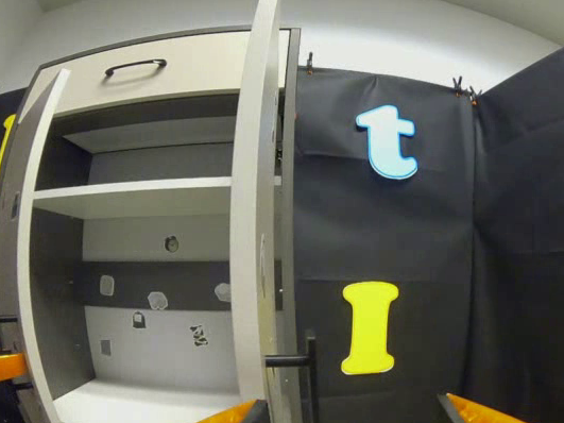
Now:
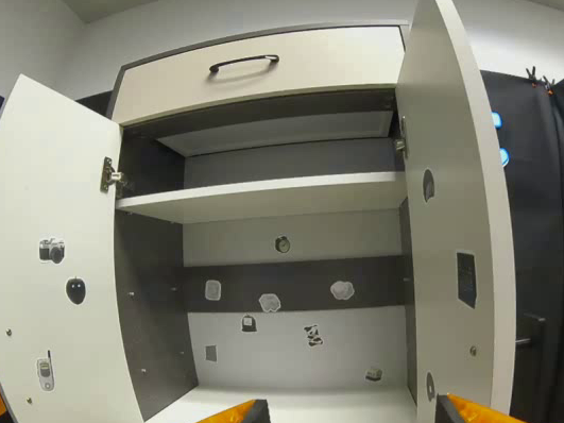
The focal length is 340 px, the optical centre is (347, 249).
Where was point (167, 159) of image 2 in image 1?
[74, 156]
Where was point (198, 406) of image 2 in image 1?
[97, 399]
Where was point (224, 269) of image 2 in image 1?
[118, 265]
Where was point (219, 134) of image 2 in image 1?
[117, 134]
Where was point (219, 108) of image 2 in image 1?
[114, 109]
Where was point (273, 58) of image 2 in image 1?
[161, 63]
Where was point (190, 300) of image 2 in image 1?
[86, 294]
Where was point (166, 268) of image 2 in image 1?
[66, 262]
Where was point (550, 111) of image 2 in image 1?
[471, 121]
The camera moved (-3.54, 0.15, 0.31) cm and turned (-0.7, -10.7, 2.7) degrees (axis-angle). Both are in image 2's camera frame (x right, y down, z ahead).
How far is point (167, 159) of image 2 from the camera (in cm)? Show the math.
Same point in image 1: (74, 156)
Lens distortion: too large to triangulate
Depth ≈ 19.5 cm
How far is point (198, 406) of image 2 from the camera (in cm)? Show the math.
Same point in image 1: (97, 399)
Lens distortion: too large to triangulate
Depth ≈ 18.1 cm
